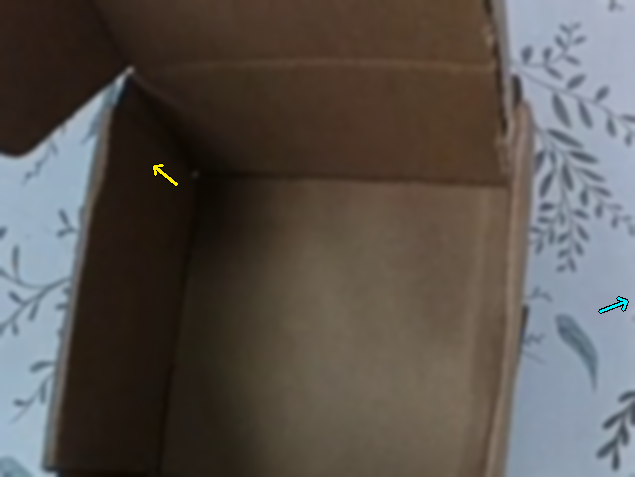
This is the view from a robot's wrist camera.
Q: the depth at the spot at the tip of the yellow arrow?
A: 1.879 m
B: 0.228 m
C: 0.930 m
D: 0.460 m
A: B: 0.228 m
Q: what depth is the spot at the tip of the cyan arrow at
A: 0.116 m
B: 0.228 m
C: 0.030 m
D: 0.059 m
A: B: 0.228 m
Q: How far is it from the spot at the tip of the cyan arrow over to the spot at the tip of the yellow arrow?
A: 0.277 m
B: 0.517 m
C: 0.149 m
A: C: 0.149 m
